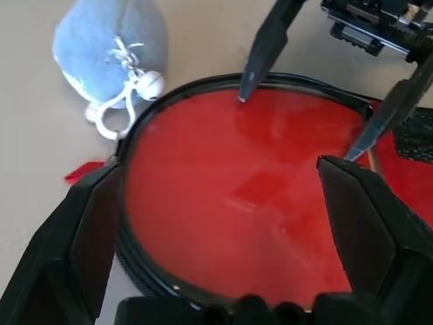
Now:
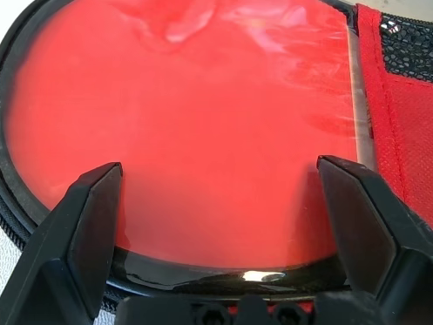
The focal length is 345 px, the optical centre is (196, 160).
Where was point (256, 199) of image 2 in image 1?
[310, 263]
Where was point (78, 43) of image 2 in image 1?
[169, 153]
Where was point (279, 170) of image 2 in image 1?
[324, 241]
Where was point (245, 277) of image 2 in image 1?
hidden
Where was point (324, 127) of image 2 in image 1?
hidden
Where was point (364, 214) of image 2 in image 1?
on the gripper
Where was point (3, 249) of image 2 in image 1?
hidden
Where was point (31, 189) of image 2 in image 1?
[155, 263]
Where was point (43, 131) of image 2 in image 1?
[156, 220]
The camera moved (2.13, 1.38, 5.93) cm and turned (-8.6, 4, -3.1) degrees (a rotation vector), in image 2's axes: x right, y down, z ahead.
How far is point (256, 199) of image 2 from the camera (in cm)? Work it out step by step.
Same point in image 1: (310, 263)
Lens distortion: small
With the camera's turn undone = (310, 263) rotated by (8.6, -4, 3.1) degrees = (277, 212)
Parallax in x = 277 - 256 = 21 px
Pixels from centre = 277 - 196 = 81 px
Depth = (focal length · move right - pixels from centre · move ahead) / parallax = (345 · 2.13 - 81 · 5.93) / 21 = (734.85 - 480.33) / 21 = 254.52 / 21 = 12.1 cm
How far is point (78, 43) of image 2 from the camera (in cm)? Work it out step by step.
Same point in image 1: (169, 153)
Lens distortion: small
With the camera's turn undone = (169, 153) rotated by (8.6, -4, 3.1) degrees = (146, 98)
Parallax in x = 146 - 78 = 68 px
Pixels from centre = 146 - 196 = -50 px
Depth = (focal length · move right - pixels from centre · move ahead) / parallax = (345 · 2.13 - (-50) · 5.93) / 68 = (734.85 - (-296.5)) / 68 = 1031.35 / 68 = 15.2 cm
